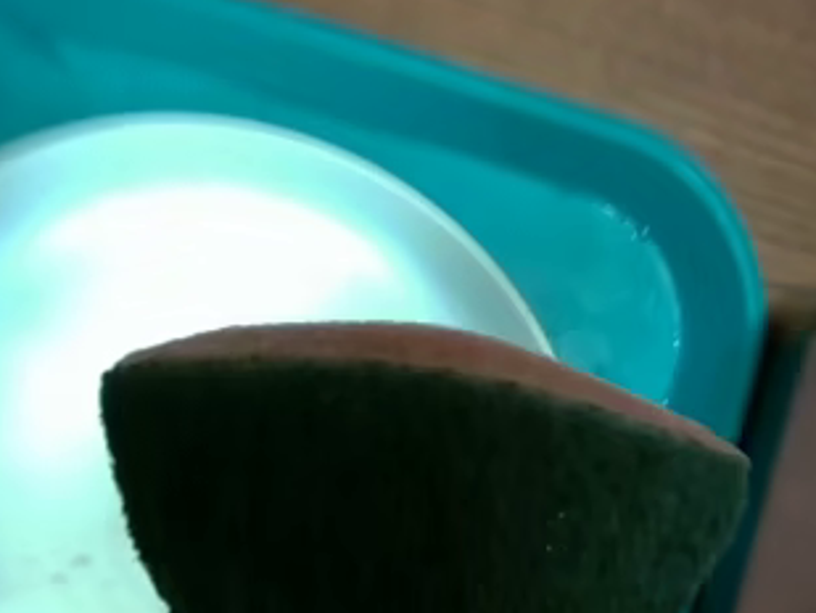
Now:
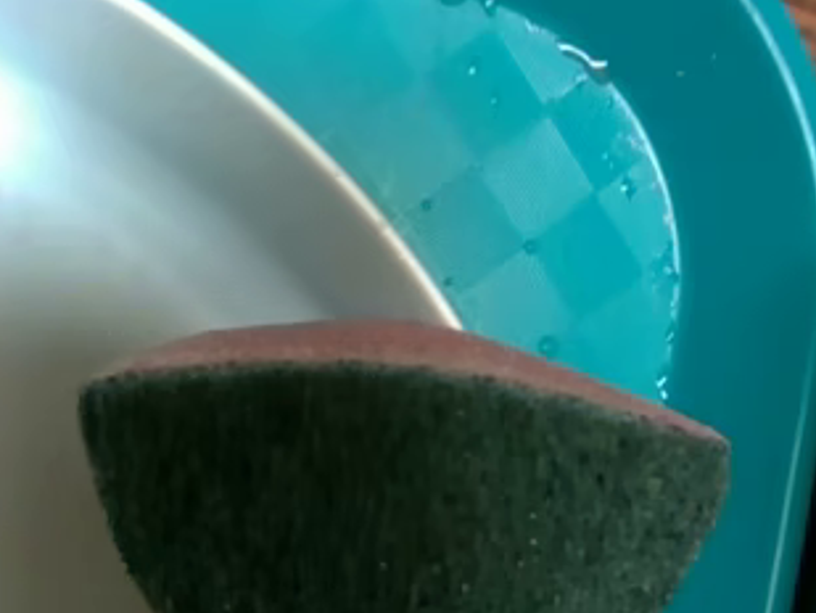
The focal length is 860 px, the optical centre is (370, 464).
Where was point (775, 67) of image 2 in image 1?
[728, 239]
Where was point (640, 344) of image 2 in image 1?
[653, 378]
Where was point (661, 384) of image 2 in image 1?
[664, 401]
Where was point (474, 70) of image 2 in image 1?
[573, 230]
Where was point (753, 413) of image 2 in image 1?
[708, 418]
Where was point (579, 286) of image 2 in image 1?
[620, 344]
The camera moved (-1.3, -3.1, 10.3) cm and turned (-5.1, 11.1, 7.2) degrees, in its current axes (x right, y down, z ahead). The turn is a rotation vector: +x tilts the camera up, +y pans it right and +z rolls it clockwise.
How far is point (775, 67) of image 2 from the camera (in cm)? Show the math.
Same point in image 1: (728, 239)
Lens distortion: small
Corrected for the turn = (728, 239) rotated by (5.1, -11.1, -7.2) degrees = (518, 138)
Parallax in x = 518 - 775 = -257 px
Pixels from centre = 518 - 370 = 148 px
Depth = (focal length × move right - pixels from centre × move ahead) / parallax = (860 × (-1.3) - 148 × 10.3) / (-257) = (-1118 - 1524.4) / (-257) = -2642.4 / (-257) = 10.3 cm
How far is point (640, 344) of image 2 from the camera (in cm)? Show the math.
Same point in image 1: (653, 378)
Lens distortion: small
Corrected for the turn = (653, 378) rotated by (5.1, -11.1, -7.2) degrees = (463, 281)
Parallax in x = 463 - 640 = -177 px
Pixels from centre = 463 - 370 = 93 px
Depth = (focal length × move right - pixels from centre × move ahead) / parallax = (860 × (-1.3) - 93 × 10.3) / (-177) = (-1118 - 957.9) / (-177) = -2075.9 / (-177) = 11.7 cm
